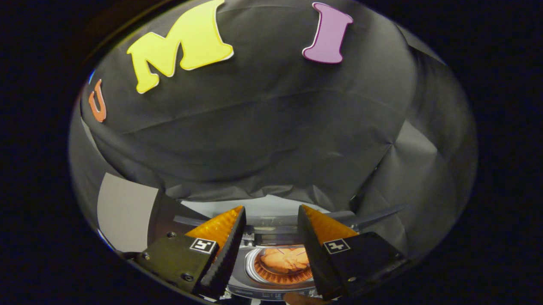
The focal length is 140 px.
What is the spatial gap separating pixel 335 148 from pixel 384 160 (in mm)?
259

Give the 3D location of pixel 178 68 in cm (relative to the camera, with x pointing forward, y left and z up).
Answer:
(24.3, 26.6, 27.3)

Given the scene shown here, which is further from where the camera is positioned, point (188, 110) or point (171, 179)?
point (171, 179)

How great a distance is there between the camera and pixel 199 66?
26.1 centimetres

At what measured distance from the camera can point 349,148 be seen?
0.576 metres

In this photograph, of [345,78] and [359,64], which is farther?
[345,78]

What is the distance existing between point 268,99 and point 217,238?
1.465 ft

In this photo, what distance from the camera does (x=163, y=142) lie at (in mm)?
506

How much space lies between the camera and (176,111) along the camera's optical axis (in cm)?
38.3

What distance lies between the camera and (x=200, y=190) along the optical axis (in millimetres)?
1001

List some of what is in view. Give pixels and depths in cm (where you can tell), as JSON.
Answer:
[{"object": "pale grey panel", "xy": [124, 210]}, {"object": "black cloth wall", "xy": [271, 139], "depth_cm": 61.5}, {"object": "washing machine", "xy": [271, 272]}, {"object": "orange clothes", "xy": [285, 260]}]

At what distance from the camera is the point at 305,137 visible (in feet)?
2.027

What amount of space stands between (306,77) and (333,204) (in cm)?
96.5

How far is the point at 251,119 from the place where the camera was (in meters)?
0.494

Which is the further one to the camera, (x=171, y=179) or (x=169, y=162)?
(x=171, y=179)

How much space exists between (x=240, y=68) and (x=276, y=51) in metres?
0.112

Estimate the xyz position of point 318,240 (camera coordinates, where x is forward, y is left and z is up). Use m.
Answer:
(0.077, -0.034, -0.075)

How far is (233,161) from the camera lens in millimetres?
729
